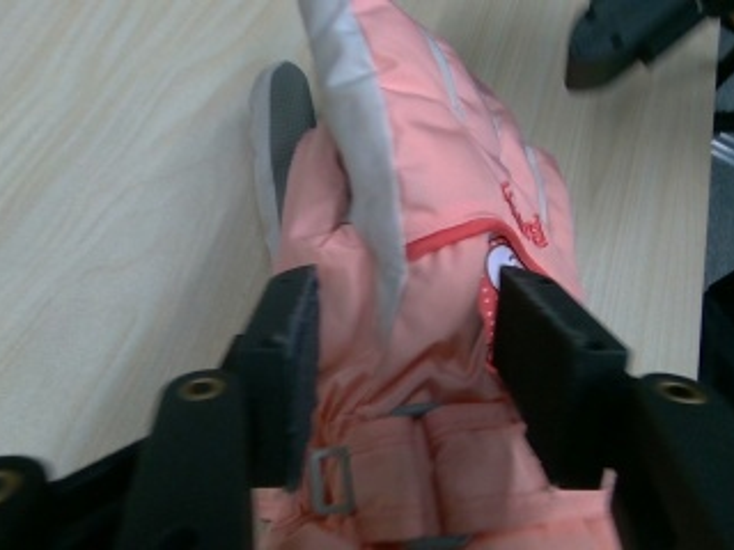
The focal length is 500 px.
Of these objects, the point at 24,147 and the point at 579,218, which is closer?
the point at 24,147

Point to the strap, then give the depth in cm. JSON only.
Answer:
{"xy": [331, 482], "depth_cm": 9.3}

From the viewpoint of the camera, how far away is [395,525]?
0.279ft

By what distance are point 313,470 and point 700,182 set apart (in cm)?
27.3

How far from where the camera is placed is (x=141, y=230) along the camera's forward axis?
18.7 cm

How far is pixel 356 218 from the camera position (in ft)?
0.361

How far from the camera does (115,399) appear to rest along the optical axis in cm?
16.6

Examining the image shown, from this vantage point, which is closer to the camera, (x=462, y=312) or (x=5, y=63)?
(x=462, y=312)

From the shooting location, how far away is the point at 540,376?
0.081 meters

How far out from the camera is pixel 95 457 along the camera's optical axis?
159 millimetres

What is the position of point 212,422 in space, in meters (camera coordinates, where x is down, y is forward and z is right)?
(0.018, 0.062, -0.019)

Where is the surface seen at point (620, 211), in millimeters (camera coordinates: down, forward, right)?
(-31, 248, 126)

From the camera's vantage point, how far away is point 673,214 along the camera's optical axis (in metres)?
0.256

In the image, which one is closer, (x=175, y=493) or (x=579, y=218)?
(x=175, y=493)

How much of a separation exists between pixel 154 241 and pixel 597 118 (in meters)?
0.230

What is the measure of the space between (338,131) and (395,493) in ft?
0.243

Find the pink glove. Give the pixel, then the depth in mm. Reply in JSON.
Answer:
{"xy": [430, 241], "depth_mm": 96}

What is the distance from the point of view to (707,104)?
0.292 meters

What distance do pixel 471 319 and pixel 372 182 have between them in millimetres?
34
